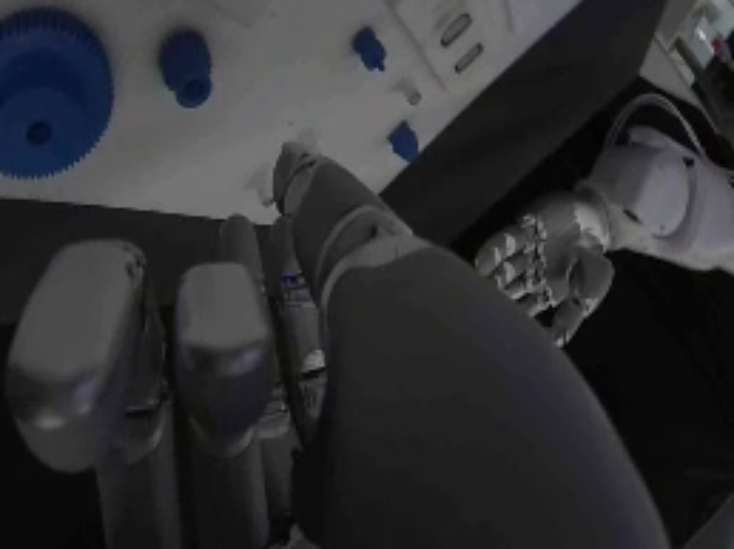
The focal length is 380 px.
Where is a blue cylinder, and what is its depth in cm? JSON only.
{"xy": [183, 64], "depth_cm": 13.2}
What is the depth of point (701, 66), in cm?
115.7
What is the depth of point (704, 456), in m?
0.859
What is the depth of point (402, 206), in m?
0.439
